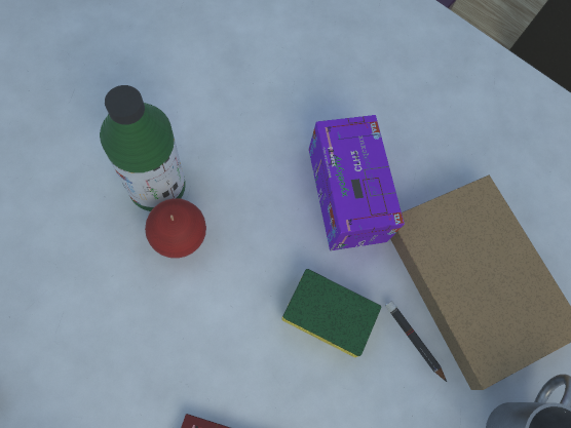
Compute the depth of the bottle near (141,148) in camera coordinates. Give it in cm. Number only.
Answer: 45.8
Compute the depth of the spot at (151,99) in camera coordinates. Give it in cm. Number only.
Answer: 63.4
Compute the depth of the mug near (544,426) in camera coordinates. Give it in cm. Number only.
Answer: 53.9
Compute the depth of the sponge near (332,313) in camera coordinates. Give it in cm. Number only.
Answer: 54.2
